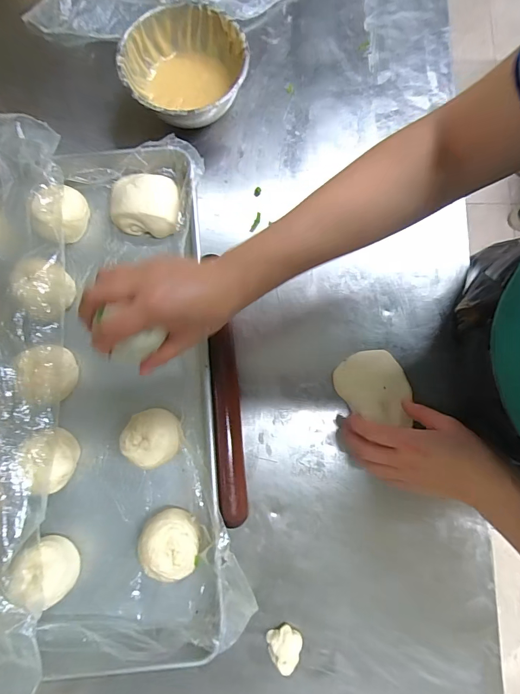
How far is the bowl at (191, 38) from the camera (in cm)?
49.8
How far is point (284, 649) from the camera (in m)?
0.39
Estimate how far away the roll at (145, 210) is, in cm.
47.8
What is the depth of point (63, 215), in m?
0.43
